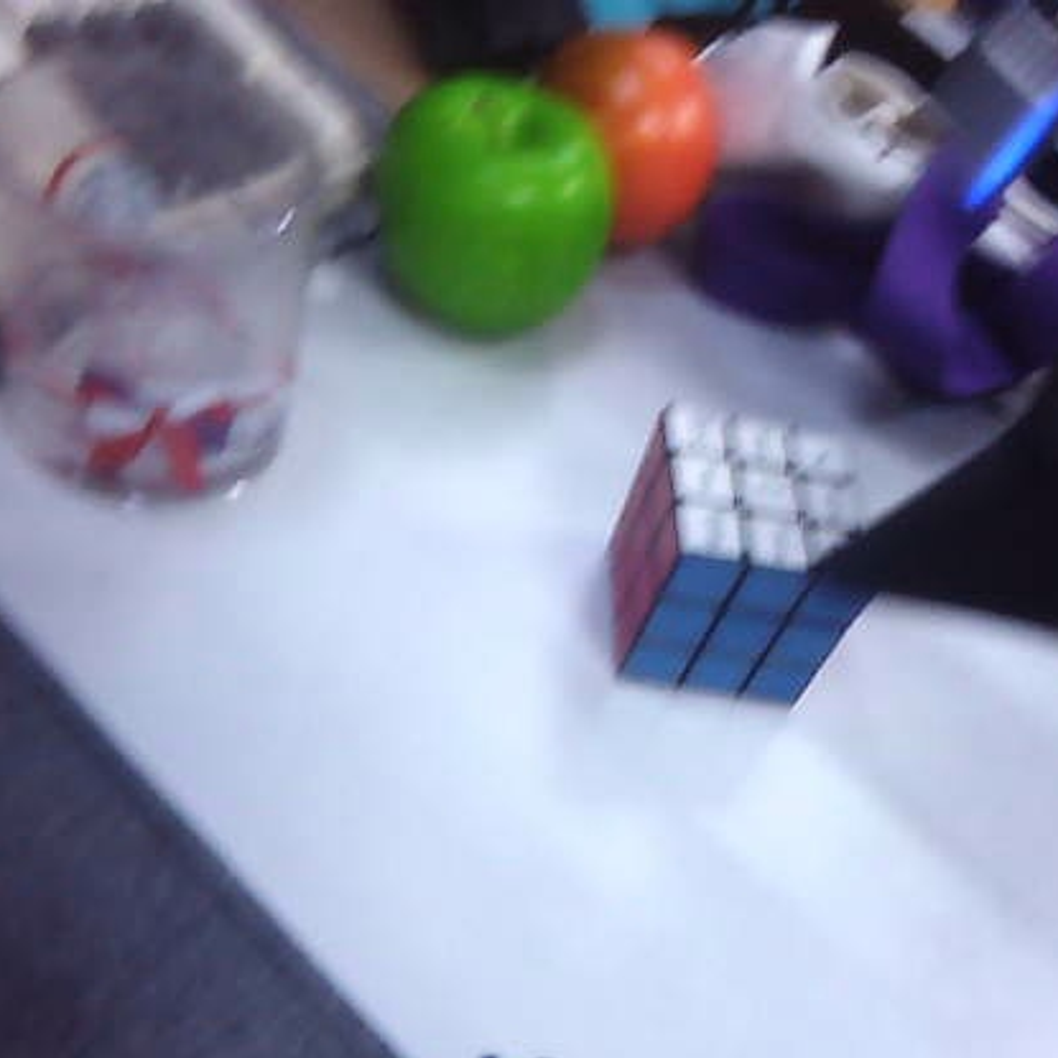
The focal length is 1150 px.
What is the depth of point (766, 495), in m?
0.305
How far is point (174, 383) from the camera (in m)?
0.284
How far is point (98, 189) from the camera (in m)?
0.276
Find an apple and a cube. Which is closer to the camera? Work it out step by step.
Apple: at (493, 166), depth ≈ 35.5 cm
Cube: at (738, 498), depth ≈ 30.1 cm
Comparison: 30.1 < 35.5
Closer to the camera: cube
